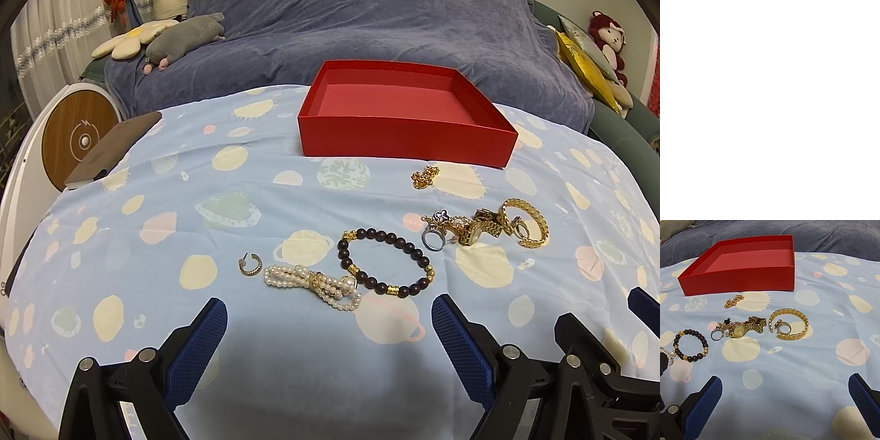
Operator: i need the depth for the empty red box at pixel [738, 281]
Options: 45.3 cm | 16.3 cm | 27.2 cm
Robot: 27.2 cm
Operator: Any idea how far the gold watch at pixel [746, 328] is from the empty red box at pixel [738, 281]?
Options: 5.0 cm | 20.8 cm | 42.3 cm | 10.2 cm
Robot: 10.2 cm
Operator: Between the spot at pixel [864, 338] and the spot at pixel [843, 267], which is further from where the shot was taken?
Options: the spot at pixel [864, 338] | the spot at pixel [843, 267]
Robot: the spot at pixel [843, 267]
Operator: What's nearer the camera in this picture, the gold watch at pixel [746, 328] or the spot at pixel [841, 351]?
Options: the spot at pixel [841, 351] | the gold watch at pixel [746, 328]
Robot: the spot at pixel [841, 351]
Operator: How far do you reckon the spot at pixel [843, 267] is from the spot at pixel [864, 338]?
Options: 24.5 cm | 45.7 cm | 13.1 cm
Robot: 24.5 cm
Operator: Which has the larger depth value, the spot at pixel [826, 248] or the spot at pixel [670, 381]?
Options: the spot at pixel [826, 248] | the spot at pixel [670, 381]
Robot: the spot at pixel [826, 248]
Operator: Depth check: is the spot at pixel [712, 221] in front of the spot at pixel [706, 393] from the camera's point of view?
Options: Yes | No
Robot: No
